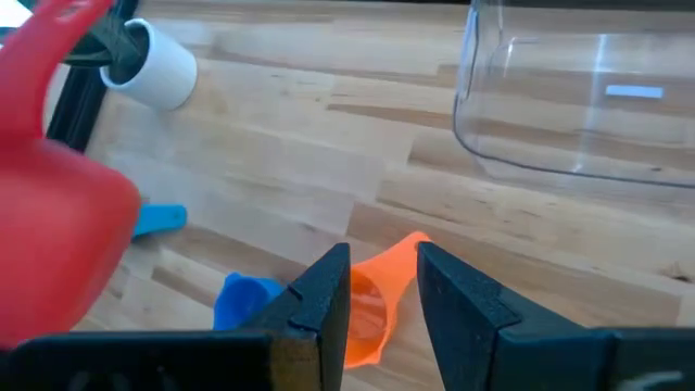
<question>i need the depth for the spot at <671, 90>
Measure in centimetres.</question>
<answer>29.9 centimetres</answer>
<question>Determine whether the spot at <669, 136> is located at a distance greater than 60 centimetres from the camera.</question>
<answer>no</answer>
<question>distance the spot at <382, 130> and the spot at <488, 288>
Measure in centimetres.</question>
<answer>32.7 centimetres</answer>
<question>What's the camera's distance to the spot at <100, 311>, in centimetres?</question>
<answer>48.8 centimetres</answer>
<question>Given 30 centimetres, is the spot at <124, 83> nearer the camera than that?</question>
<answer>no</answer>
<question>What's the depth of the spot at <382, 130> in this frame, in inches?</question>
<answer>15.2 inches</answer>
